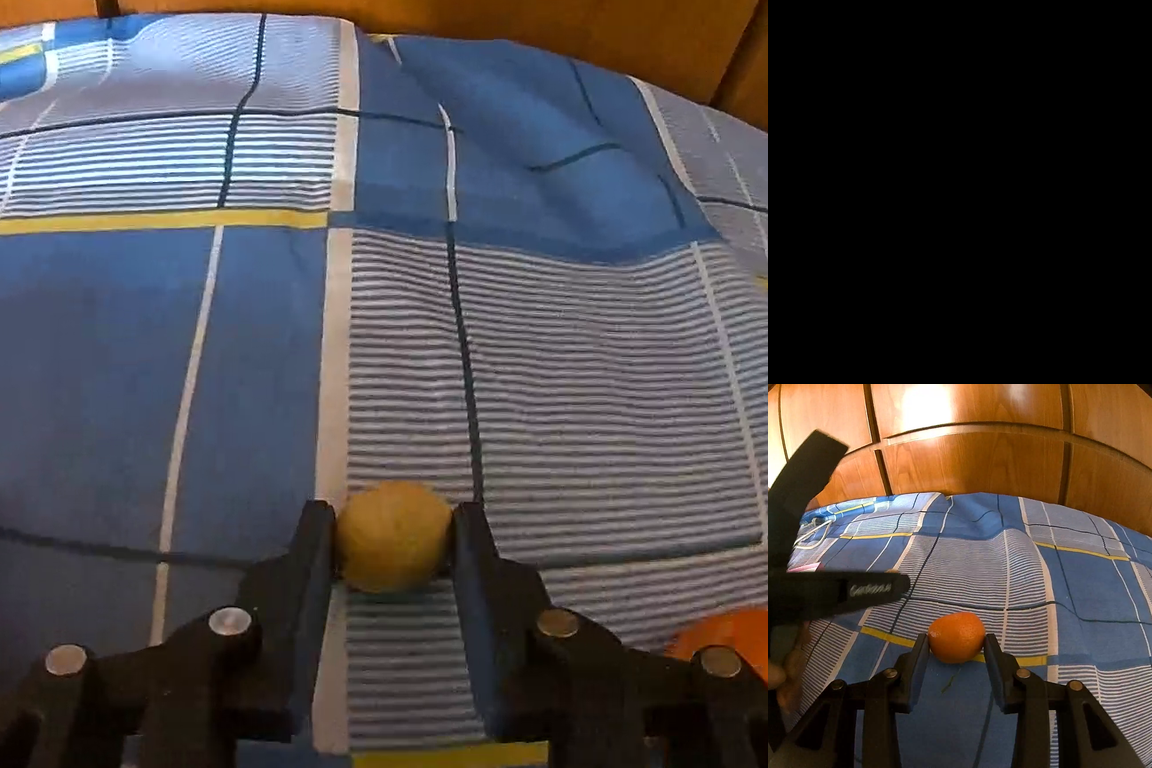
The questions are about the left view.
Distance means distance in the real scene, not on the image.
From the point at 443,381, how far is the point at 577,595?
0.222 ft

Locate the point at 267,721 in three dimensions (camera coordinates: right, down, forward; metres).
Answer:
(-0.016, 0.046, 0.062)

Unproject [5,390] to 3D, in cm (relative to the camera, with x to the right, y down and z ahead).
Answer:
(-10.9, 0.2, 13.0)

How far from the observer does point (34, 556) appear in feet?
0.360

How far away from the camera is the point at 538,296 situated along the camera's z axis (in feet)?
0.560

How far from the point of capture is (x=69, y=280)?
15.2cm

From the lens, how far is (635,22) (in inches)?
9.48

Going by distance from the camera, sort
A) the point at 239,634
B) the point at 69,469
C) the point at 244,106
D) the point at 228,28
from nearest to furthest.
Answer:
the point at 239,634 < the point at 69,469 < the point at 244,106 < the point at 228,28

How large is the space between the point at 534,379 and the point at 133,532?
11.5 centimetres

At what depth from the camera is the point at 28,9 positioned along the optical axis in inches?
7.96

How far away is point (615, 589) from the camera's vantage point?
0.124 metres

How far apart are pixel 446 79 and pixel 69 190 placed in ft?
0.543

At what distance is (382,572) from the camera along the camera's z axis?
0.109 metres

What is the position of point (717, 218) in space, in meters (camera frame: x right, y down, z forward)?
(0.150, -0.073, 0.203)

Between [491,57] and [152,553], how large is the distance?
248 millimetres

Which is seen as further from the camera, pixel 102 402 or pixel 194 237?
pixel 194 237

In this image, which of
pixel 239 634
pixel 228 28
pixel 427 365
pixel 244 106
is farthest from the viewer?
pixel 228 28

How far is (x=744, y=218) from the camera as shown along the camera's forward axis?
207mm

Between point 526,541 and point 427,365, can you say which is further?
point 427,365

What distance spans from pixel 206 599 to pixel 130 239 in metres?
0.116

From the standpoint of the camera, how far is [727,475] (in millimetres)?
143

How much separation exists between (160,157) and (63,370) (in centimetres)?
8.7

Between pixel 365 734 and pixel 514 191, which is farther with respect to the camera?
pixel 514 191
